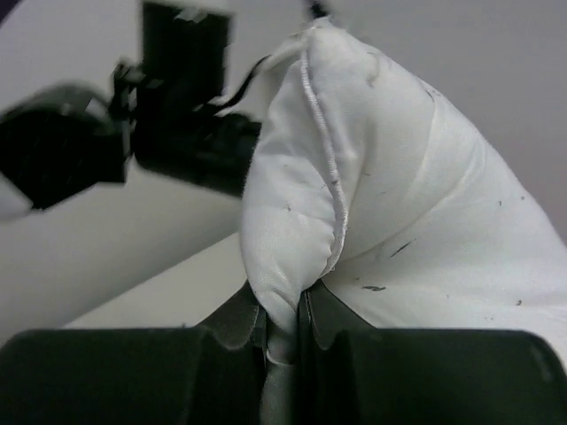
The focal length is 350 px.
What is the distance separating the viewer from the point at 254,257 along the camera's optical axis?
0.326ft

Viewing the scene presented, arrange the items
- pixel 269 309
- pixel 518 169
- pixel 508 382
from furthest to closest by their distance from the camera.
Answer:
pixel 518 169 → pixel 269 309 → pixel 508 382

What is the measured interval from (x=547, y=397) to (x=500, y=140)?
0.629m

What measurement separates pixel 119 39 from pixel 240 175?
1.942ft

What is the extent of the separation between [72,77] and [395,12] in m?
0.582

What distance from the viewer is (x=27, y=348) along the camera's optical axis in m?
0.033

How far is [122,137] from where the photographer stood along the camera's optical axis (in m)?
0.192

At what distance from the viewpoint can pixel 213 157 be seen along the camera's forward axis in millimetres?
212

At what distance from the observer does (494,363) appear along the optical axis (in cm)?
3.2

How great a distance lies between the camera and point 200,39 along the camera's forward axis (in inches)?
7.31

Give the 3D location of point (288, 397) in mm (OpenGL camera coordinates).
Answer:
(0, -45, -86)

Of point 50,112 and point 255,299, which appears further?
point 50,112

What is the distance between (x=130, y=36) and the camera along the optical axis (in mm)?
647

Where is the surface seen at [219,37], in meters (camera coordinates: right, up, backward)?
(-0.038, 0.098, -0.191)

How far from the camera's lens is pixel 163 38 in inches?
7.36

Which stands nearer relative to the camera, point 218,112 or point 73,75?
point 218,112

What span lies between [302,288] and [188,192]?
2.641 ft

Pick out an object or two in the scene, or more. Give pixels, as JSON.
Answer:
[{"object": "pillow", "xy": [354, 195]}]
